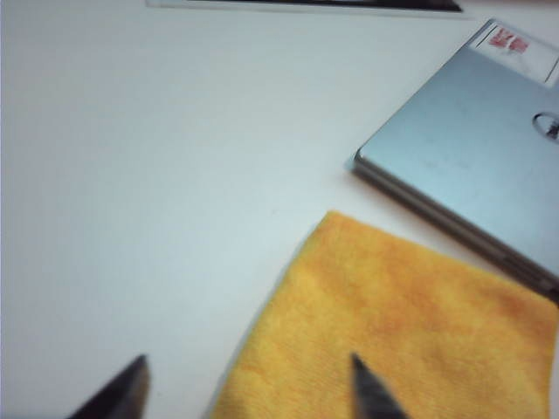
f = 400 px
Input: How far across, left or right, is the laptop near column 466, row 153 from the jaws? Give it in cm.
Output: 14.6 centimeters to the right to line up with the laptop near column 466, row 153.
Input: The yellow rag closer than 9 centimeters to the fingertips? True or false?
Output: False
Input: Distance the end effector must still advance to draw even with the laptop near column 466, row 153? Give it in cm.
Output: Estimated 22.8 centimeters.
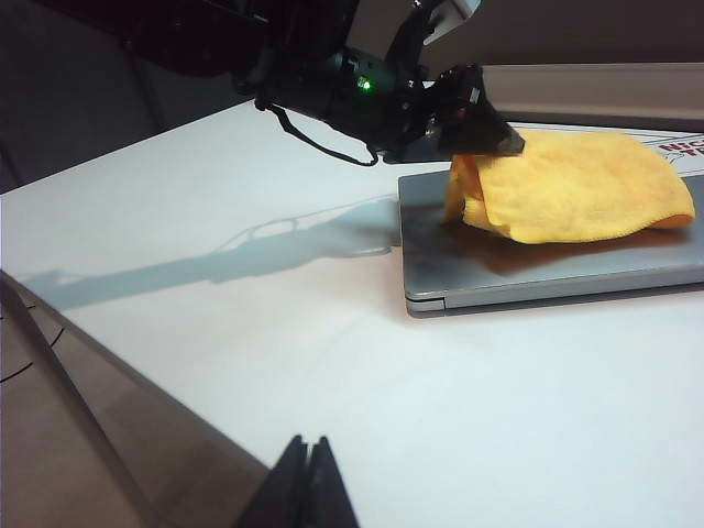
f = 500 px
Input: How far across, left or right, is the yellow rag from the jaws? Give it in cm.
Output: 16.5 centimeters to the right to line up with the yellow rag.
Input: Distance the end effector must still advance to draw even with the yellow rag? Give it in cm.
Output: Estimated 28.5 centimeters.
